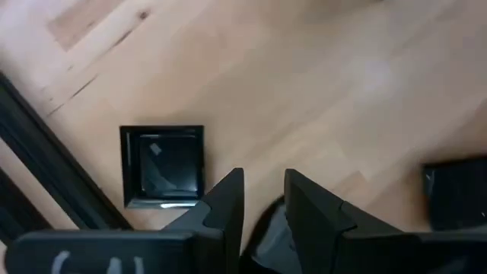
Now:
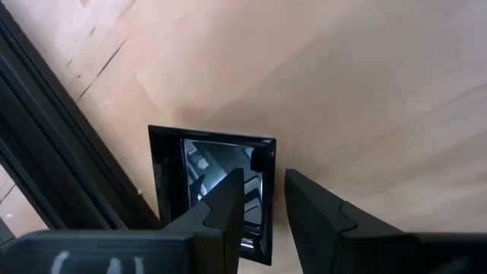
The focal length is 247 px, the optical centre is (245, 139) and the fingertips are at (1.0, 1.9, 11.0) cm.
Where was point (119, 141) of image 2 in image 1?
[84, 146]
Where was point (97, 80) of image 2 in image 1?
[70, 101]
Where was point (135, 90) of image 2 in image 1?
[104, 107]
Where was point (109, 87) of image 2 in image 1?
[81, 106]
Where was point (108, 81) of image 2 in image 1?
[80, 102]
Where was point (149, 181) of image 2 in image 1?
[111, 176]
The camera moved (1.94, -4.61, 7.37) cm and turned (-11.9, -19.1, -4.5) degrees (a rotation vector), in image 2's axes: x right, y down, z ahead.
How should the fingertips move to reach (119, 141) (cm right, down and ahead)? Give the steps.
Match in image 1: (84, 146)
Lens distortion: small
Corrected for the turn = (84, 146) rotated by (11.9, 19.1, 4.5) degrees = (184, 88)
Shift in x = 184 − 119 = 65 px
Pixels from centre = 184 − 245 = -61 px
Depth = (focal length × move right − pixels from centre × move ahead) ÷ shift = (247 × 1.94 − (-61) × 7.37) ÷ 65 = (479.18 − (-449.57)) ÷ 65 = 928.75 ÷ 65 = 14.3 cm
Right of the camera = (x − centre x) × depth ÷ focal length = (119 − 245) × 14.3 ÷ 247 = -7.3 cm
Down from the camera = (y − centre y) × depth ÷ focal length = (141 − 139) × 14.3 ÷ 247 = 0.1 cm
From the fingertips = (right, down, depth) − fingertips = (-7.3, 0.1, 14.3) − (1.0, 1.9, 11.0) = (-8.3, -1.8, 3.3) cm
Is that point where the fingertips would close? no
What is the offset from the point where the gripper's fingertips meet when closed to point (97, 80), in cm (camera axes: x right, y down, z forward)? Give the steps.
Match in image 1: (70, 101)
Lens distortion: small
Corrected for the turn = (70, 101) rotated by (11.9, 19.1, 4.5) degrees = (172, 46)
Shift in x = 172 − 97 = 75 px
Pixels from centre = 172 − 245 = -73 px
Depth = (focal length × move right − pixels from centre × move ahead) ÷ shift = (247 × 1.94 − (-73) × 7.37) ÷ 75 = (479.18 − (-538.01)) ÷ 75 = 1017.19 ÷ 75 = 13.6 cm
Right of the camera = (x − centre x) × depth ÷ focal length = (97 − 245) × 13.6 ÷ 247 = -8.1 cm
Down from the camera = (y − centre y) × depth ÷ focal length = (80 − 139) × 13.6 ÷ 247 = -3.2 cm
From the fingertips = (right, down, depth) − fingertips = (-8.1, -3.2, 13.6) − (1.0, 1.9, 11.0) = (-9.1, -5.1, 2.6) cm
Is that point where the fingertips would close? no
